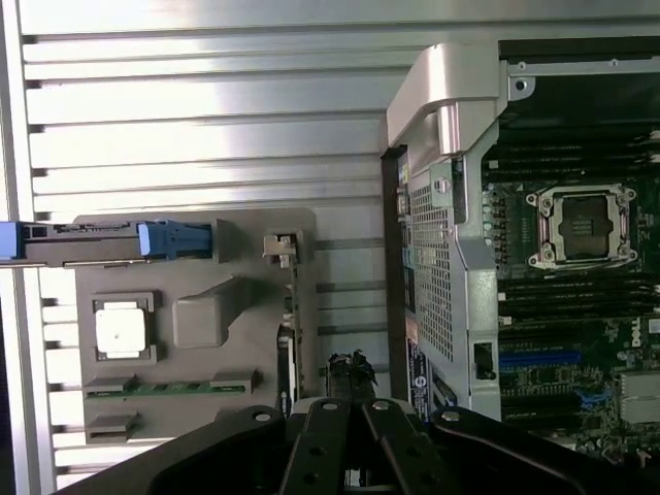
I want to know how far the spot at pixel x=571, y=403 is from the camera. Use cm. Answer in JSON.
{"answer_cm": 37.1}
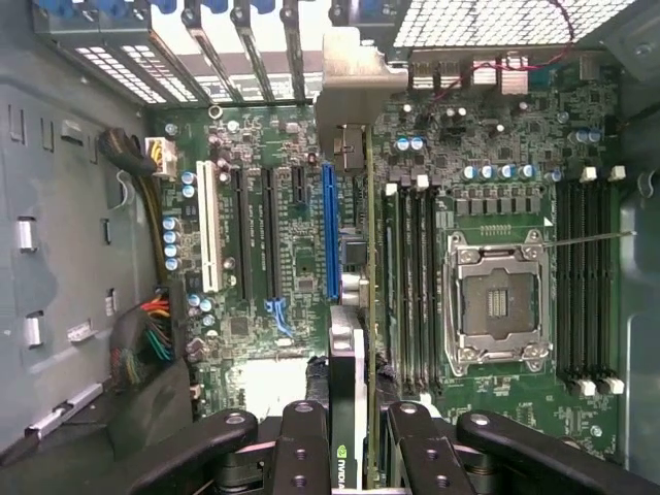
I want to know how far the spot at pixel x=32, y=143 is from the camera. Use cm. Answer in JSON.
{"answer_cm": 16.5}
